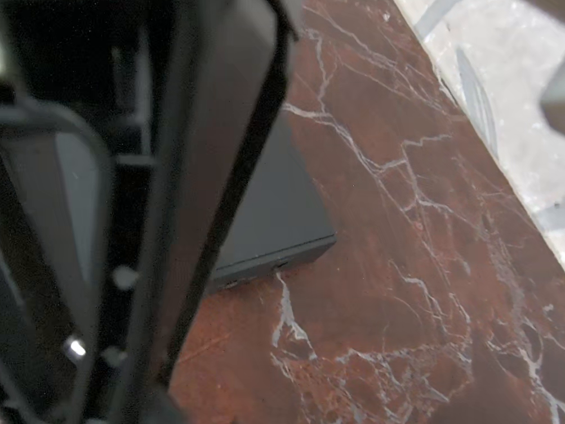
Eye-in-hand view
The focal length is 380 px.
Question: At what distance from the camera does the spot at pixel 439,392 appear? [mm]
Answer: 204 mm

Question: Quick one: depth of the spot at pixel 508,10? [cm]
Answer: 33.5 cm

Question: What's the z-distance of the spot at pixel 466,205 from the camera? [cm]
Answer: 27.9 cm

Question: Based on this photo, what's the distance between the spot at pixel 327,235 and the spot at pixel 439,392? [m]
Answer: 0.100 m

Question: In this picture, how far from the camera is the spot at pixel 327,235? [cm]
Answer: 18.8 cm

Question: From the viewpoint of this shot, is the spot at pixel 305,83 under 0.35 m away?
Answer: Yes

